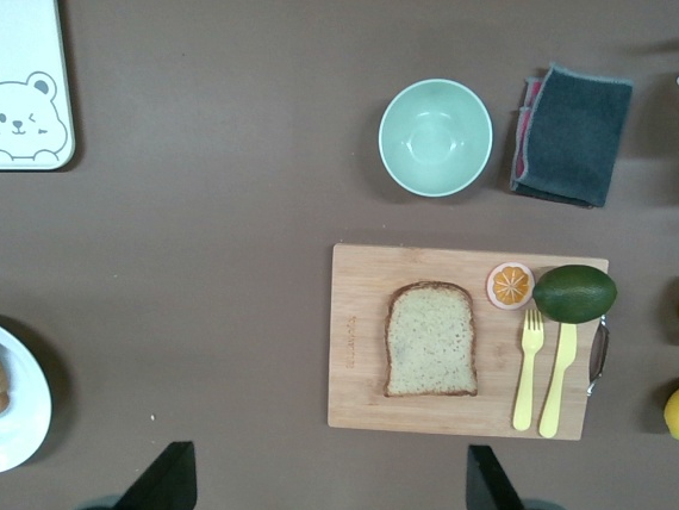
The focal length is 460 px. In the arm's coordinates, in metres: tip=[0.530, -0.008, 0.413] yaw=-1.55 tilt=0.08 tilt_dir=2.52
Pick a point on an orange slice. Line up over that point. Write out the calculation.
Orange slice: at (510, 280)
Going straight down, the gripper lands at: (369, 278)
Offset right in the image ≈ 0.169 m
Offset up in the image ≈ -0.004 m
Image right, in the arm's axes = (cos(yaw), sin(yaw)) = (cos(-1.55), sin(-1.55)) = (0.021, -1.000)
Image up, in the arm's axes = (-sin(yaw), cos(yaw)) = (1.000, 0.021)
Move = offset right · image right + offset up · image up = 0.169 · (0.021, -1.000) + (-0.004) · (1.000, 0.021) = (0.000, -0.169) m
Goal = tip + move = (0.530, -0.008) + (0.000, -0.169) = (0.530, -0.177) m
Length of the move = √(0.000² + (-0.169)²) = 0.169 m
Lined up to begin with (within 0.02 m)? 0.169 ≥ 0.02, so no
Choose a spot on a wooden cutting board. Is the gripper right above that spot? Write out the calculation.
Wooden cutting board: at (367, 273)
Going straight down, the gripper lands at: (369, 278)
Offset right in the image ≈ -0.002 m
Offset up in the image ≈ 0.007 m
Image right, in the arm's axes = (cos(yaw), sin(yaw)) = (cos(-1.55), sin(-1.55)) = (0.021, -1.000)
Image up, in the arm's axes = (-sin(yaw), cos(yaw)) = (1.000, 0.021)
Move = offset right · image right + offset up · image up = -0.002 · (0.021, -1.000) + 0.007 · (1.000, 0.021) = (0.007, 0.002) m
Goal = tip + move = (0.530, -0.008) + (0.007, 0.002) = (0.537, -0.006) m
Length of the move = √(0.007² + 0.002²) = 0.007 m
Lined up (within 0.02 m)? 0.007 < 0.02, so yes
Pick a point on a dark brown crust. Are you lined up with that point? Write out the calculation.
Dark brown crust: at (425, 285)
Going straight down, the gripper lands at: (369, 278)
Offset right in the image ≈ 0.068 m
Offset up in the image ≈ -0.006 m
Image right, in the arm's axes = (cos(yaw), sin(yaw)) = (cos(-1.55), sin(-1.55)) = (0.021, -1.000)
Image up, in the arm's axes = (-sin(yaw), cos(yaw)) = (1.000, 0.021)
Move = offset right · image right + offset up · image up = 0.068 · (0.021, -1.000) + (-0.006) · (1.000, 0.021) = (-0.005, -0.068) m
Goal = tip + move = (0.530, -0.008) + (-0.005, -0.068) = (0.525, -0.076) m
Length of the move = √((-0.005)² + (-0.068)²) = 0.068 m
Lined up (within 0.02 m)? 0.068 ≥ 0.02, so no
